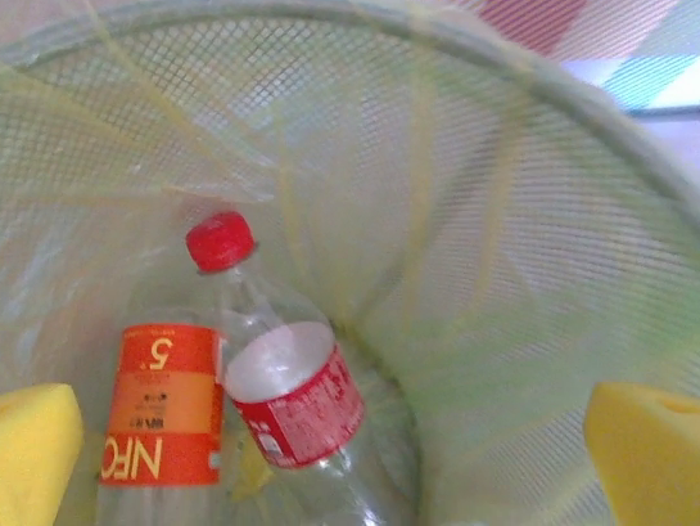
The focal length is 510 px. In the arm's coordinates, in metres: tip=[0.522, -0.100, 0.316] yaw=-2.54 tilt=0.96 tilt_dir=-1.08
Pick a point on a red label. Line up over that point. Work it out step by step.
Red label: at (302, 426)
Spot straight below the gripper: (272, 461)
Gap right in the picture ≈ 0.012 m
Gap up in the picture ≈ 0.015 m
Picture right, in the arm's axes = (cos(yaw), sin(yaw)) = (cos(-2.54), sin(-2.54)) = (-0.824, -0.566)
Picture up, in the arm's axes = (-sin(yaw), cos(yaw)) = (0.566, -0.824)
Move = gap right × picture right + gap up × picture up = 0.012 × (-0.824, -0.566) + 0.015 × (0.566, -0.824) = (-0.001, -0.019) m
New position = tip + move = (0.522, -0.100) + (-0.001, -0.019) = (0.521, -0.119) m
Length of the move = √((-0.001)² + (-0.019)²) = 0.019 m
Lined up to begin with (within 0.02 m)? 0.019 < 0.02, so yes
